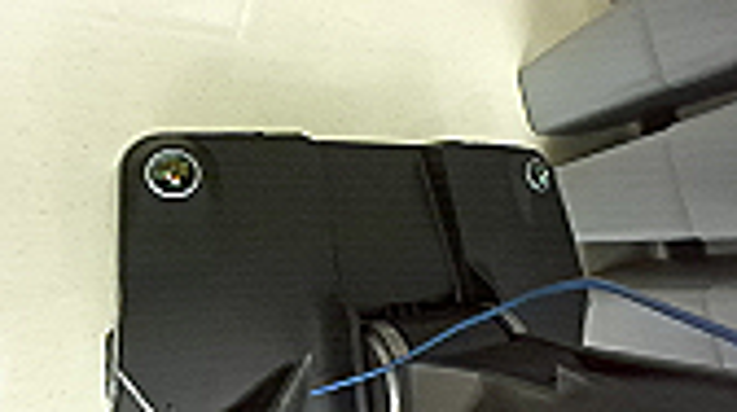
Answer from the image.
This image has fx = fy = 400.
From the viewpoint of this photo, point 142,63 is 728 mm away.
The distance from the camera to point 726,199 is 713 mm.
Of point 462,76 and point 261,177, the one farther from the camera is point 462,76.
